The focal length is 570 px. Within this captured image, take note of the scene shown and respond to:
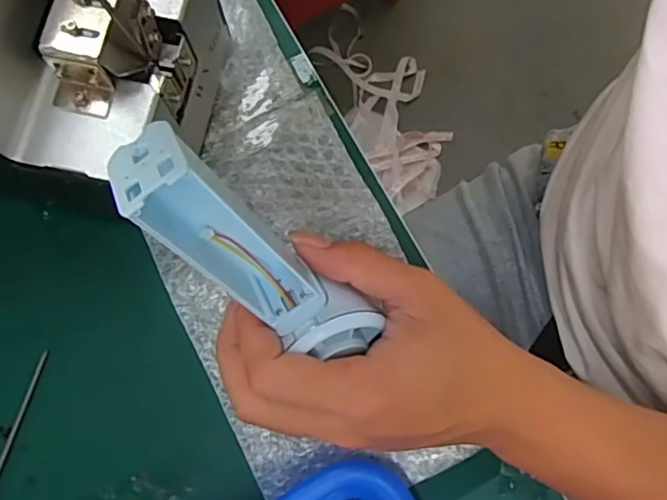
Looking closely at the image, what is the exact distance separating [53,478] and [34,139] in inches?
6.87

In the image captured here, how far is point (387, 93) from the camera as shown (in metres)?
1.12

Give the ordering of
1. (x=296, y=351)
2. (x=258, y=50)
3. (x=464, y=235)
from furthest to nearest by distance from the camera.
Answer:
(x=464, y=235) → (x=258, y=50) → (x=296, y=351)

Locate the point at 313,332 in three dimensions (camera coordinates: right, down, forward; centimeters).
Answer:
(-0.8, 3.4, 23.7)

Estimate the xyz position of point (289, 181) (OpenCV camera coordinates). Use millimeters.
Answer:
(-25, -39, 321)

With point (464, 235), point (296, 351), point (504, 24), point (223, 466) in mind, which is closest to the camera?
point (296, 351)

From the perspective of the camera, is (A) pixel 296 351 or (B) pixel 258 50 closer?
(A) pixel 296 351

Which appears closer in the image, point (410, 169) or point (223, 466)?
point (223, 466)

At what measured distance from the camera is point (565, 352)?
402 mm

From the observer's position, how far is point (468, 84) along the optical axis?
1.14 meters

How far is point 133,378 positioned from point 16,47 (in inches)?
6.79

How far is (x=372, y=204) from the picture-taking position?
1.025 feet

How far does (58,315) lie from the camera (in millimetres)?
314

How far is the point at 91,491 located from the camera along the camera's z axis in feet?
0.97

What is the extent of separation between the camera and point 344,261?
9.72 inches

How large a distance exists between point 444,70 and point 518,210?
2.499 feet

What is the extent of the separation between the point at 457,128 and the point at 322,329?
3.100 feet

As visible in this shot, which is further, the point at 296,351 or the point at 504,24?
the point at 504,24

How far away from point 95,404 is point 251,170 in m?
0.15

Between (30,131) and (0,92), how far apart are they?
0.066 feet

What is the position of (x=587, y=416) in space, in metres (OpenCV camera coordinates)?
(0.112, 0.073, 0.250)

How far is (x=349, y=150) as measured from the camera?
0.33m

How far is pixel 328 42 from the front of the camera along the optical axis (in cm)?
116.3
